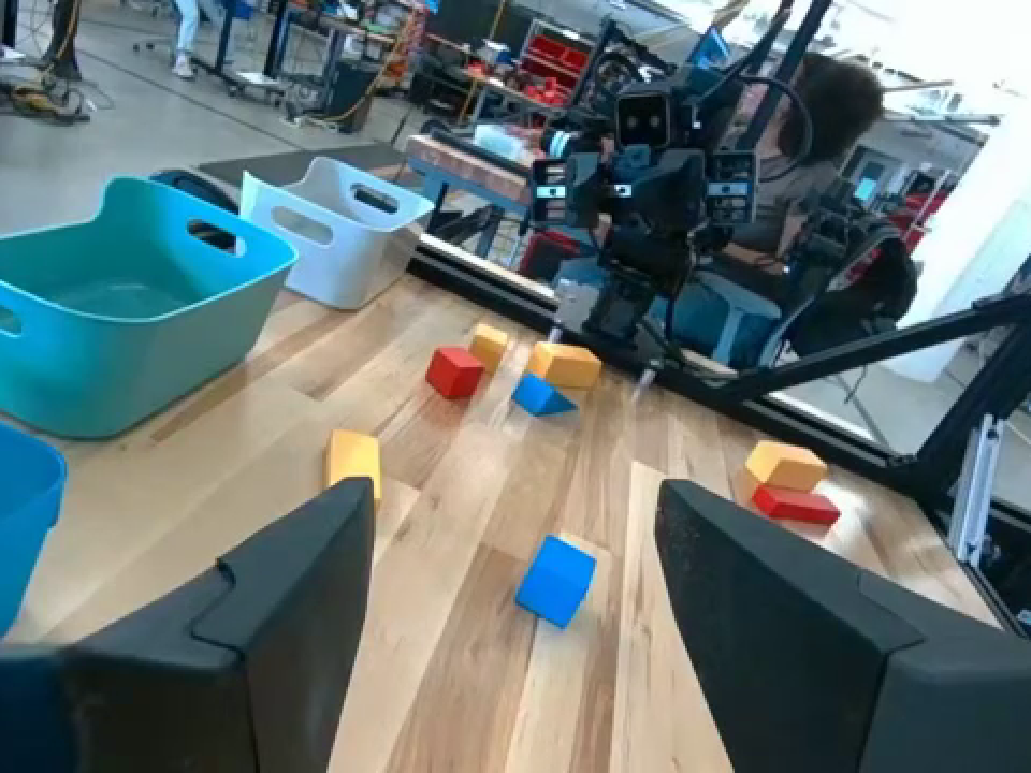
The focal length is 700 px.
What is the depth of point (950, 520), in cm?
69.1
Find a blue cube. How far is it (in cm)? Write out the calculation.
Position in the image: (553, 591)
Edge pixels: (539, 615), (575, 547)
Size in the image = √((575 - 539)² + (615 - 547)²) = 77 px
Actual size ≈ 4.0 cm
Depth = focal length × actual size / size in the image = 700 × 4.0 / 77 = 36.4 cm
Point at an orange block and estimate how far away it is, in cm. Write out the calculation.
Position in the image: (787, 464)
Edge pixels: (749, 459), (825, 474)
Size in the image = √((825 - 749)² + (474 - 459)²) = 77 px
Actual size ≈ 6.7 cm
Depth = focal length × actual size / size in the image = 700 × 6.7 / 77 = 60.9 cm
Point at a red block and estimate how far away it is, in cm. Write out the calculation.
Position in the image: (456, 368)
Edge pixels: (430, 363), (478, 382)
Size in the image = √((478 - 430)² + (382 - 363)²) = 52 px
Actual size ≈ 4.0 cm
Depth = focal length × actual size / size in the image = 700 × 4.0 / 52 = 53.8 cm
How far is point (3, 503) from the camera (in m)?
0.254
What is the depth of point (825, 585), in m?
0.071
